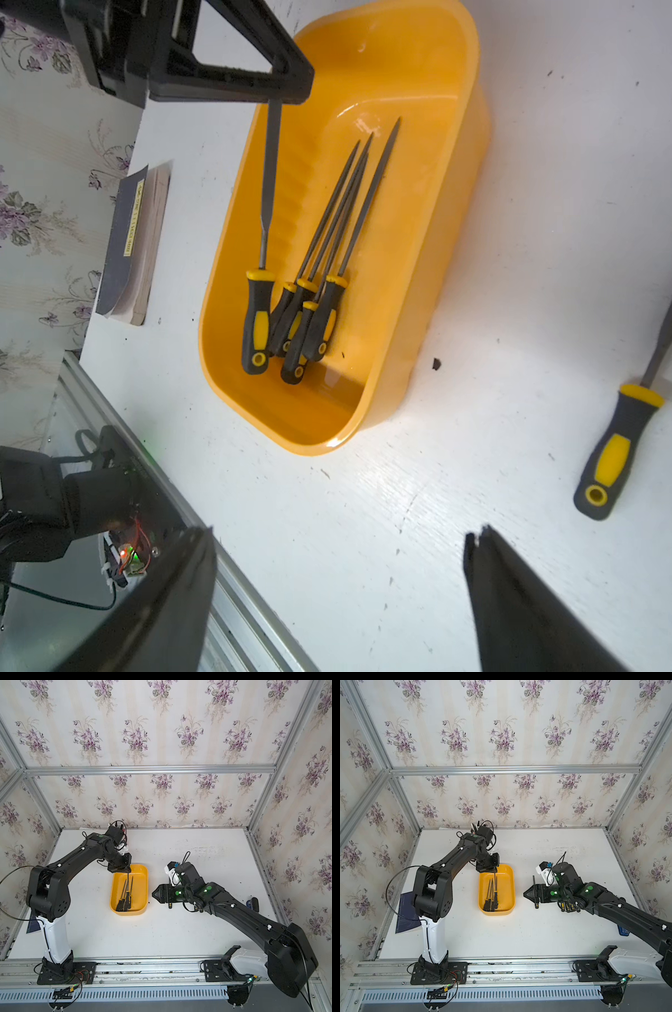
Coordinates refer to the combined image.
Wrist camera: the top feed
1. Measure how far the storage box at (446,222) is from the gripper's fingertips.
About 16.4 cm
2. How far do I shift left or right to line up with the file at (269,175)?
Left 3.8 cm
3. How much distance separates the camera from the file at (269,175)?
About 22.6 cm
